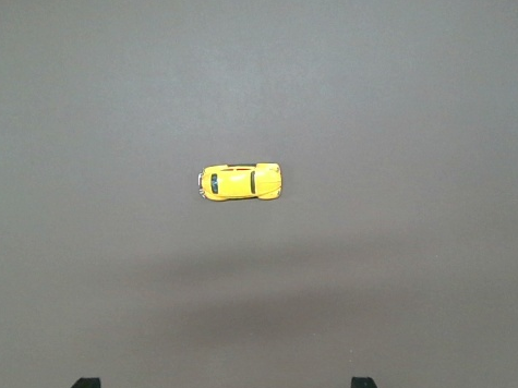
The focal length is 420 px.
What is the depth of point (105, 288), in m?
0.598
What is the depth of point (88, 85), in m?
0.551
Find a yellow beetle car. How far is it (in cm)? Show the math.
Pixel: (227, 181)
Edges: (198, 183), (281, 181)
Apparent size = sqrt((281 - 198)**2 + (183 - 181)**2) = 83 px
Actual size ~ 11.0 cm
Depth = focal length * actual size / apparent size = 420 * 11.0 / 83 = 55.7 cm
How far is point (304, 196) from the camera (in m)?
0.582
